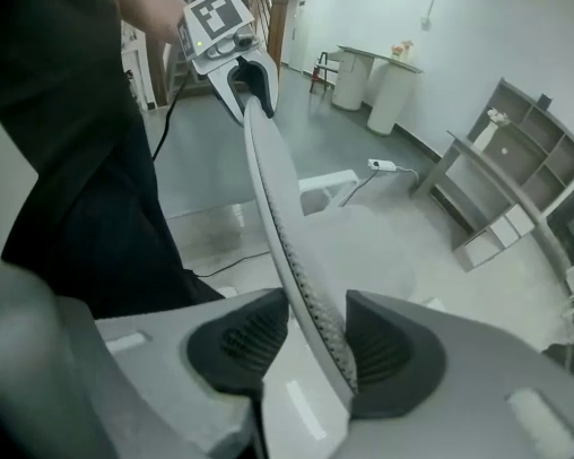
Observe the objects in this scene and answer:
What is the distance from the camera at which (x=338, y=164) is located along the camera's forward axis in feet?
3.749

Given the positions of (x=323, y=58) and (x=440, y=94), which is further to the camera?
(x=323, y=58)

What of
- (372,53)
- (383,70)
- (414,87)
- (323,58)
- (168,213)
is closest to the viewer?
(168,213)

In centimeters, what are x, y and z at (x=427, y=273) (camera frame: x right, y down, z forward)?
(101.4, 35.9, 99.7)

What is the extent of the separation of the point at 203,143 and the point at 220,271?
1020 mm

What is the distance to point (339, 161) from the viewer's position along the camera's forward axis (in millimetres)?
1167

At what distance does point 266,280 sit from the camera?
39.66 inches

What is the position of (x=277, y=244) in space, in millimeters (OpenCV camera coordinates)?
(-6, 10, 114)

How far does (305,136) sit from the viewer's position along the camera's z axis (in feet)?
4.415

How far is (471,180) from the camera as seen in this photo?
37.87 inches

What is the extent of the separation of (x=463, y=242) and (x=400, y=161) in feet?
3.038

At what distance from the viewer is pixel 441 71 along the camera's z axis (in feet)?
2.670

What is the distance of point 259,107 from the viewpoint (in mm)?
240

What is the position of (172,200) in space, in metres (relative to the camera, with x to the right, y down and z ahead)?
(-0.689, -0.152, 0.941)

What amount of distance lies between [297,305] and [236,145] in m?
1.403

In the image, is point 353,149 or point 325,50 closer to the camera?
point 353,149

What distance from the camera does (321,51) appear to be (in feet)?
7.487

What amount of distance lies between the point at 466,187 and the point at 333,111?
5.784 feet

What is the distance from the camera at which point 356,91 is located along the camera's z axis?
1613 millimetres

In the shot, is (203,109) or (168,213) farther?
(203,109)

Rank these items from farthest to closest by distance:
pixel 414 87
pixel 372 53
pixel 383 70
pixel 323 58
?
pixel 323 58 → pixel 383 70 → pixel 414 87 → pixel 372 53

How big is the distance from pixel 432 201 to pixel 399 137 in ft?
2.823

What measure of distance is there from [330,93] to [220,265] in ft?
9.923
